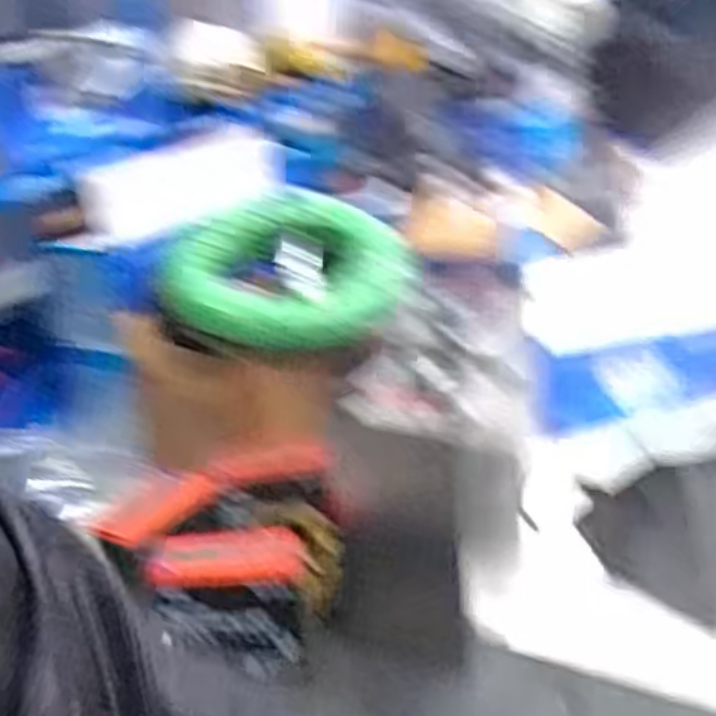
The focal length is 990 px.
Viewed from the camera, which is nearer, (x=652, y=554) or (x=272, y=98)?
(x=652, y=554)

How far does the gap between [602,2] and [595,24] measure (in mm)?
54

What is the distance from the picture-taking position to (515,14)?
8.142ft

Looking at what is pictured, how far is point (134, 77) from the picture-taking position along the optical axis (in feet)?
5.856

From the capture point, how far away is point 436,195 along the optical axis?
210.1 centimetres

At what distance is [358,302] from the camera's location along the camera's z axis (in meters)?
1.460

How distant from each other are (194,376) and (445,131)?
0.991 meters

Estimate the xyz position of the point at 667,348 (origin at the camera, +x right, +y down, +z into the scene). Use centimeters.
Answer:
(51.1, -1.4, 165.6)

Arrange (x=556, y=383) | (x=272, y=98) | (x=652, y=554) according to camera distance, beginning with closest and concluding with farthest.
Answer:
(x=652, y=554), (x=556, y=383), (x=272, y=98)

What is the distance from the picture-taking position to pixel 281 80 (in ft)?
7.025

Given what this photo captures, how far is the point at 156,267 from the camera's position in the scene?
1587 mm

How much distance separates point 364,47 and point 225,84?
0.539 metres

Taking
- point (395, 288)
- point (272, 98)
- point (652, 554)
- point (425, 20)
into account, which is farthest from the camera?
point (425, 20)

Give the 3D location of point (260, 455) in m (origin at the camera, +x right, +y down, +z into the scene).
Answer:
(-0.136, 0.136, 1.382)

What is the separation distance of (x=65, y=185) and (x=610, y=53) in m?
1.531

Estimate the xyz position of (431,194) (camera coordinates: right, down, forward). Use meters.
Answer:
(0.154, -0.343, 2.107)

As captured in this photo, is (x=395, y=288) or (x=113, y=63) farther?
(x=113, y=63)

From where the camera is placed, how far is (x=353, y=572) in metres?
1.344

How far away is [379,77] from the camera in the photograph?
231.8cm

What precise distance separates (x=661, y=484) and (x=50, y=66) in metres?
1.232

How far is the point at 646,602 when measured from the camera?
1305 millimetres

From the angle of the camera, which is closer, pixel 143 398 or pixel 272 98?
pixel 143 398

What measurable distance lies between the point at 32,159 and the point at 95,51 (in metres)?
0.227
